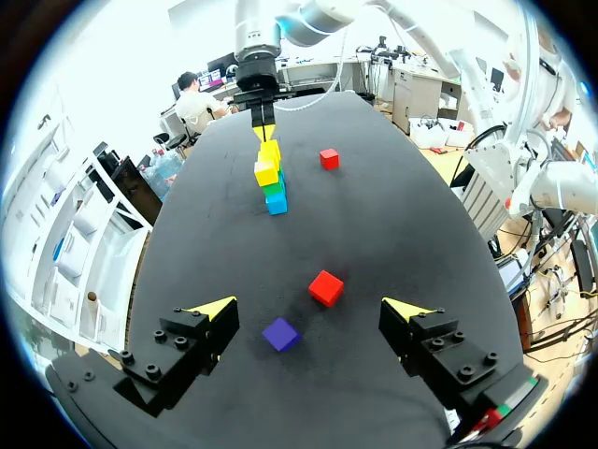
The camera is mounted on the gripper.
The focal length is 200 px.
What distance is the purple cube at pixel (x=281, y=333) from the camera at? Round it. about 0.20 metres
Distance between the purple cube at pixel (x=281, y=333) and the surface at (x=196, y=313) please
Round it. about 0.15 metres
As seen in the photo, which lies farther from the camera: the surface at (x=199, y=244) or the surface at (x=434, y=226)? the surface at (x=199, y=244)
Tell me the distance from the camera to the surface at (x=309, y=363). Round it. about 0.20 metres
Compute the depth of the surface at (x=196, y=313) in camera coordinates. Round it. about 0.07 metres
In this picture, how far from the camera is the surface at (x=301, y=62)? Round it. about 1.89 metres
